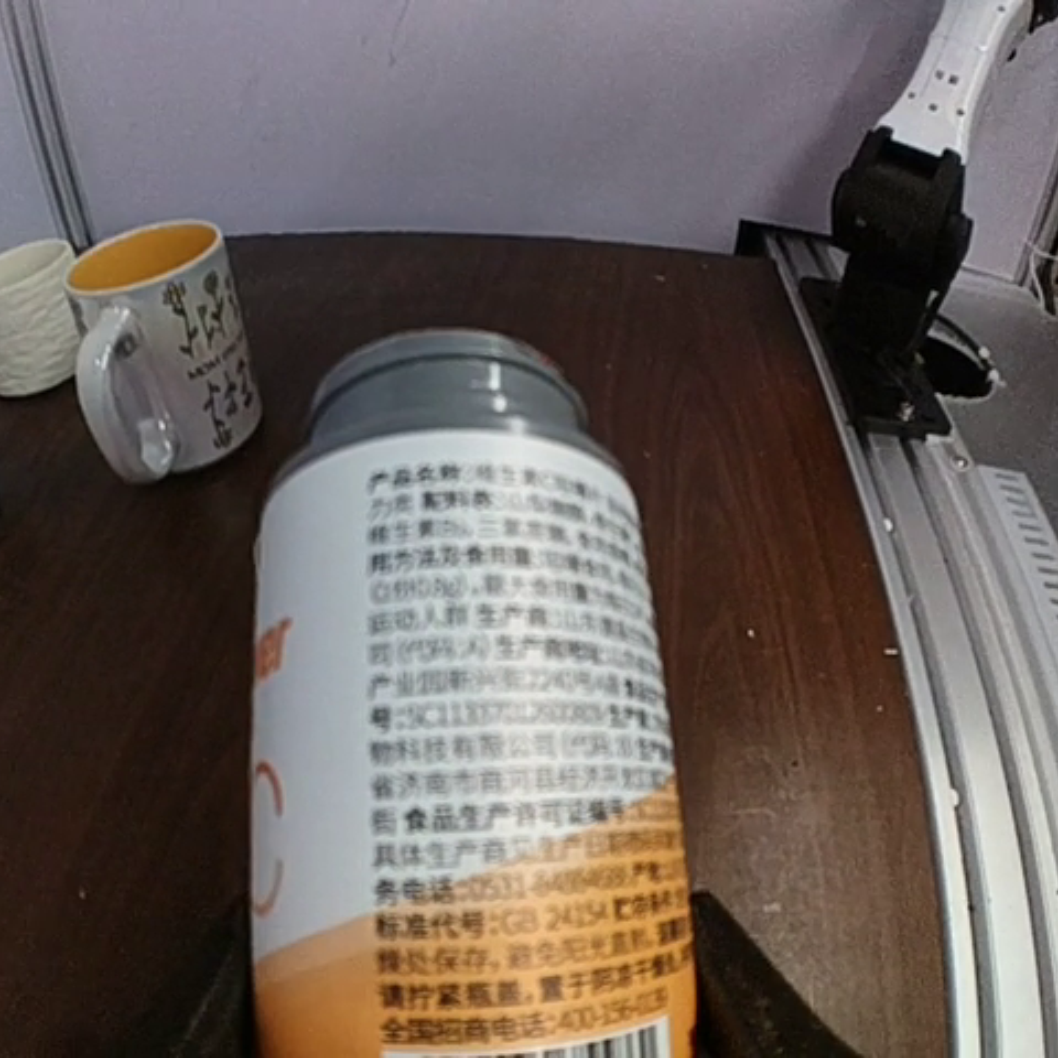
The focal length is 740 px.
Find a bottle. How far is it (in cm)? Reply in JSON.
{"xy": [472, 887], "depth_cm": 6.1}
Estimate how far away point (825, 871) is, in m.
0.231
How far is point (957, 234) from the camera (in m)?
0.345
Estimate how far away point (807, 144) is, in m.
0.547
